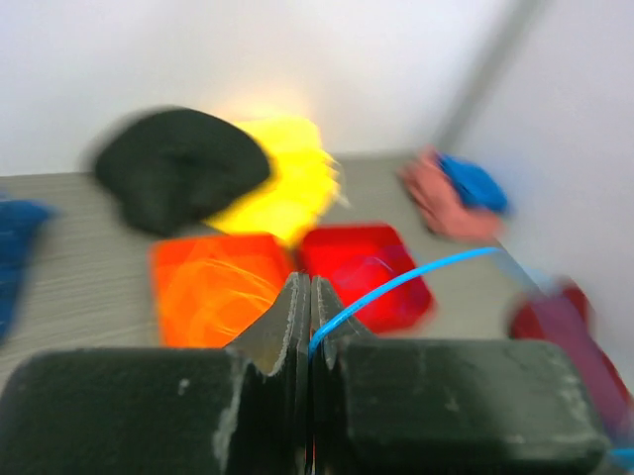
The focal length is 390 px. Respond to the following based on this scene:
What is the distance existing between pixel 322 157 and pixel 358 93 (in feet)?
0.531

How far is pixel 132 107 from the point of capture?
61.3 cm

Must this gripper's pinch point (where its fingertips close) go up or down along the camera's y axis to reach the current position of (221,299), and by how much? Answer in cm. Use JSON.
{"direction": "down", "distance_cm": 6.8}

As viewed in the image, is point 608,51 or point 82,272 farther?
point 608,51

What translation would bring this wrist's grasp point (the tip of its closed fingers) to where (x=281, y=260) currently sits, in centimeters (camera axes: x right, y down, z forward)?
(-5.2, 1.4, 44.8)

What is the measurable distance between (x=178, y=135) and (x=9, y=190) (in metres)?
0.273

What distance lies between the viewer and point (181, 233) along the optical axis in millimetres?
624

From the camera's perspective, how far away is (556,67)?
731 millimetres

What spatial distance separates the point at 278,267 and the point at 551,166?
1.888ft

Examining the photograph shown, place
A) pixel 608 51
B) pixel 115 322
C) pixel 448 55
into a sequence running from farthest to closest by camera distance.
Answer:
pixel 448 55, pixel 608 51, pixel 115 322

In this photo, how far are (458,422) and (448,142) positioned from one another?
1032 mm

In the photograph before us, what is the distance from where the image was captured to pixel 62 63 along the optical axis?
53.0cm

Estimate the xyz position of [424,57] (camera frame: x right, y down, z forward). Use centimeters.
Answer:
(21.3, -36.3, 77.1)

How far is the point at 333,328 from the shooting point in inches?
3.60

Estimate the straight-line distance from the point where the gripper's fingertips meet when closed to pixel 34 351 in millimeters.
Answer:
464

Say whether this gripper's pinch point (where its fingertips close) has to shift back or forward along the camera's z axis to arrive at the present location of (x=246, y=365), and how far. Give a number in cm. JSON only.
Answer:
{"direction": "back", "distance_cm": 11.1}

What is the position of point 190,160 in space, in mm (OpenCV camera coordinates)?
(-201, -125, 614)

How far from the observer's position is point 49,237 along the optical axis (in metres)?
0.560

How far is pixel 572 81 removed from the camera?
0.709 meters

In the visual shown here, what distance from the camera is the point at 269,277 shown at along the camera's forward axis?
610 mm

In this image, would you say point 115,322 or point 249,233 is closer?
point 115,322

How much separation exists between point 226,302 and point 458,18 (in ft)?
2.195

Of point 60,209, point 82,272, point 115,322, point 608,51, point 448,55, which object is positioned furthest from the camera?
point 448,55

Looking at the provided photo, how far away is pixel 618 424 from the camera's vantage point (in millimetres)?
549

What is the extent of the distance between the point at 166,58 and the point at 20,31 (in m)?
0.176

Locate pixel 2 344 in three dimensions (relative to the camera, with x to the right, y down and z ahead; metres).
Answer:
(-0.369, 0.123, 0.450)

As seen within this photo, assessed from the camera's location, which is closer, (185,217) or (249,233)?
(185,217)
